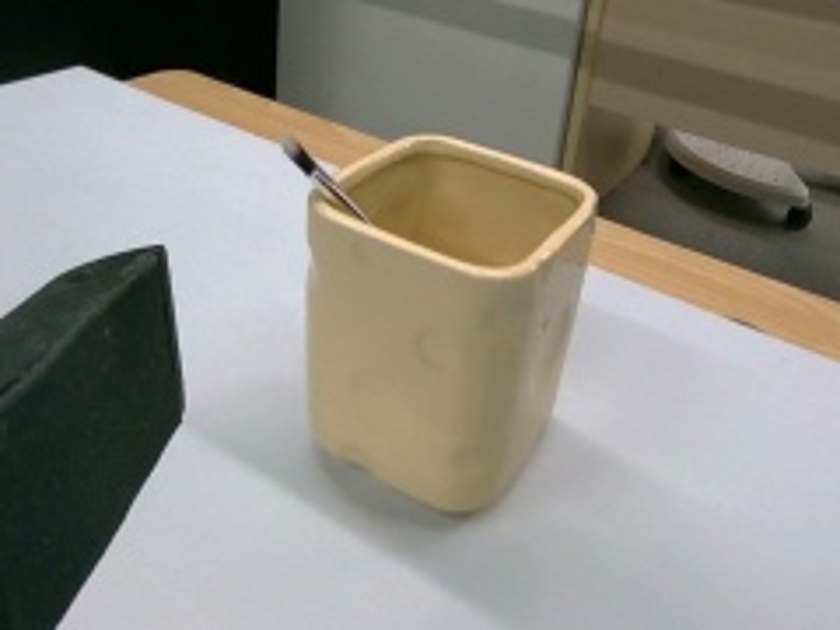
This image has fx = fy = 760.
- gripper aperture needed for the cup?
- About 95 millimeters across.
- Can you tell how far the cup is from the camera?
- It's 222 millimeters away.
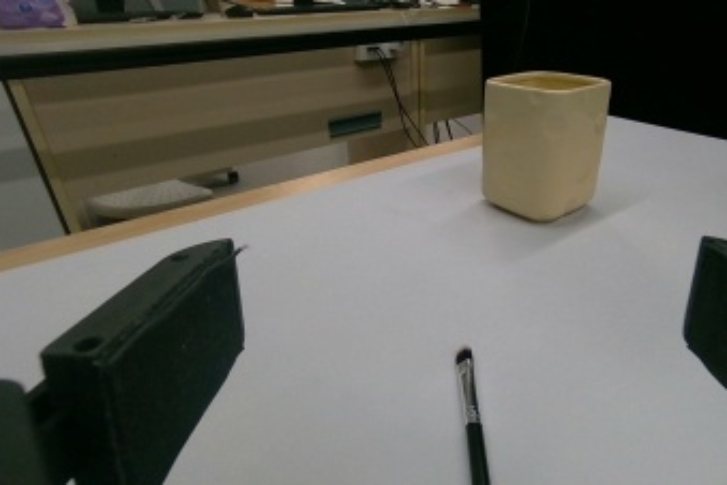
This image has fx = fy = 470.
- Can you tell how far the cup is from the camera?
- It's 344 millimeters away.
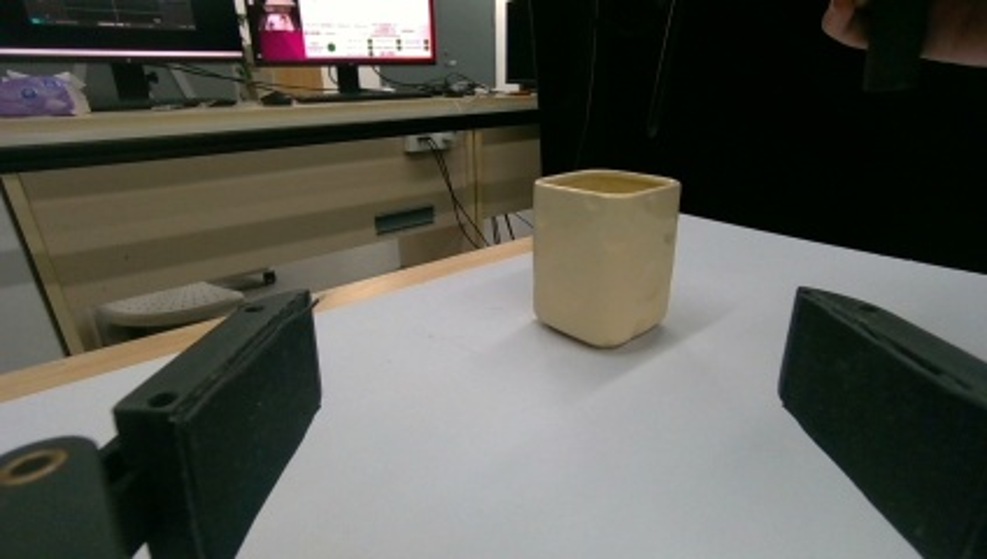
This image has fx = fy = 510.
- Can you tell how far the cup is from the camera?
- It's 311 millimeters away.
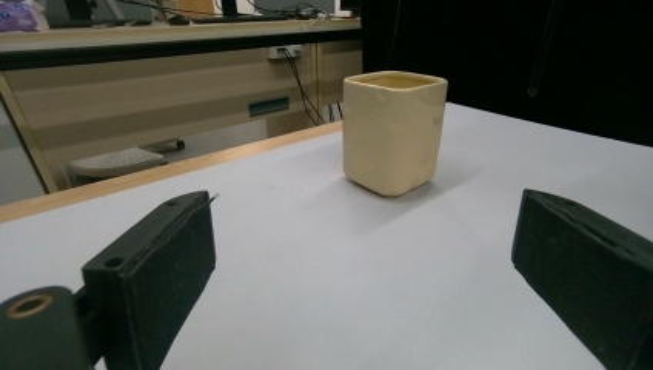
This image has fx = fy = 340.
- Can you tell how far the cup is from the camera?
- It's 287 millimeters away.
